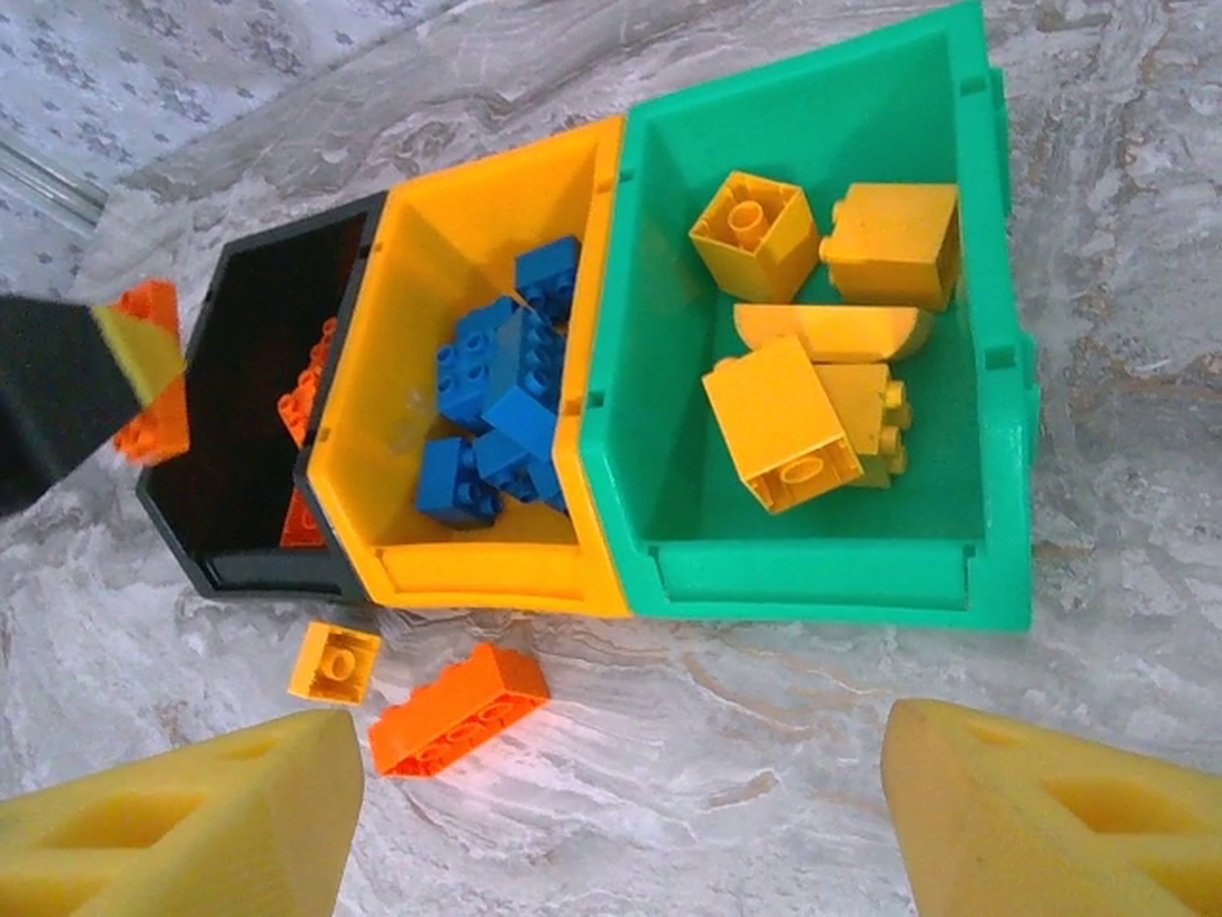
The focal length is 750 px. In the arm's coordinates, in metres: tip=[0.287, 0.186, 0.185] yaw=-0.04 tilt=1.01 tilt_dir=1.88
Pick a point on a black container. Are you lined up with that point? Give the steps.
Black container: pixel (214, 501)
Going straight down, the gripper lands at: (895, 796)
Gap right in the picture ~ -0.286 m
Gap up in the picture ~ 0.143 m
Picture right, in the arm's axes = (cos(yaw), sin(yaw)) = (cos(-0.04), sin(-0.04)) = (0.999, -0.040)
Picture up, in the arm's axes = (-sin(yaw), cos(yaw)) = (0.040, 0.999)
Move = gap right * picture right + gap up * picture up = -0.286 * (0.999, -0.040) + 0.143 * (0.040, 0.999) = (-0.280, 0.154) m
Goal = tip + move = (0.287, 0.186) + (-0.280, 0.154) = (0.007, 0.340) m
Length of the move = sqrt((-0.280)**2 + 0.154**2) = 0.320 m
Lined up (within 0.02 m)? 0.320 >= 0.02, so no
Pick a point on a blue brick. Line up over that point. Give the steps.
Blue brick: pixel (451, 495)
Going straight down, the gripper lands at: (895, 796)
Gap right in the picture ~ -0.146 m
Gap up in the picture ~ 0.118 m
Picture right, in the arm's axes = (cos(yaw), sin(yaw)) = (cos(-0.04), sin(-0.04)) = (0.999, -0.040)
Picture up, in the arm's axes = (-sin(yaw), cos(yaw)) = (0.040, 0.999)
Move = gap right * picture right + gap up * picture up = -0.146 * (0.999, -0.040) + 0.118 * (0.040, 0.999) = (-0.141, 0.124) m
Goal = tip + move = (0.287, 0.186) + (-0.141, 0.124) = (0.146, 0.310) m
Length of the move = sqrt((-0.141)**2 + 0.124**2) = 0.188 m
Lined up before moving (within 0.02 m)? 0.188 >= 0.02, so no
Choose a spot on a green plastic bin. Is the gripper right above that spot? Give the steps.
Green plastic bin: pixel (902, 104)
Going straight down, the gripper lands at: (895, 796)
Gap right in the picture ~ 0.054 m
Gap up in the picture ~ 0.205 m
Picture right, in the arm's axes = (cos(yaw), sin(yaw)) = (cos(-0.04), sin(-0.04)) = (0.999, -0.040)
Picture up, in the arm's axes = (-sin(yaw), cos(yaw)) = (0.040, 0.999)
Move = gap right * picture right + gap up * picture up = 0.054 * (0.999, -0.040) + 0.205 * (0.040, 0.999) = (0.062, 0.203) m
Goal = tip + move = (0.287, 0.186) + (0.062, 0.203) = (0.349, 0.389) m
Length of the move = sqrt(0.062**2 + 0.203**2) = 0.212 m
Lined up (within 0.02 m)? 0.212 >= 0.02, so no
